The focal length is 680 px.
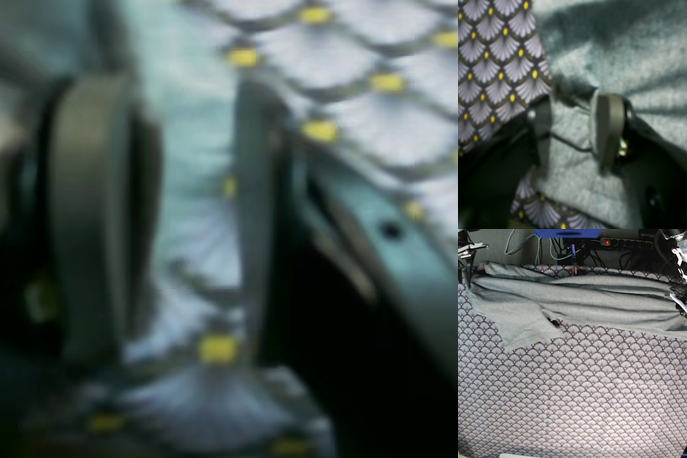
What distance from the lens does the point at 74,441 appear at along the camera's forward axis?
142mm

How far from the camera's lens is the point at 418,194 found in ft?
0.547

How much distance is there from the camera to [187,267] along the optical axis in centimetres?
14.9

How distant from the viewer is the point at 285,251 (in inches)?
3.60

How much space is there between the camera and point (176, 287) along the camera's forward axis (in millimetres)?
146

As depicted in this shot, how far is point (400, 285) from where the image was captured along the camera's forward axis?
2.93 inches

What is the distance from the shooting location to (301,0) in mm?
194

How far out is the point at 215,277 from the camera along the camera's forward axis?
14.9 centimetres
